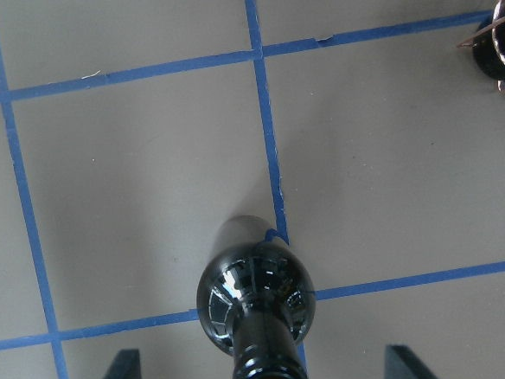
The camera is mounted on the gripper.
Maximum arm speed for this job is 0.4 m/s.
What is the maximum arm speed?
The maximum arm speed is 0.4 m/s.
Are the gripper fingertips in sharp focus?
No, the dark shapes at the bottom edge are blurry.
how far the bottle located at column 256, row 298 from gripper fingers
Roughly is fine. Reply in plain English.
It's 5 centimetres.
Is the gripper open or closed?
Open
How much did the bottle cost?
Can't tell from the photo
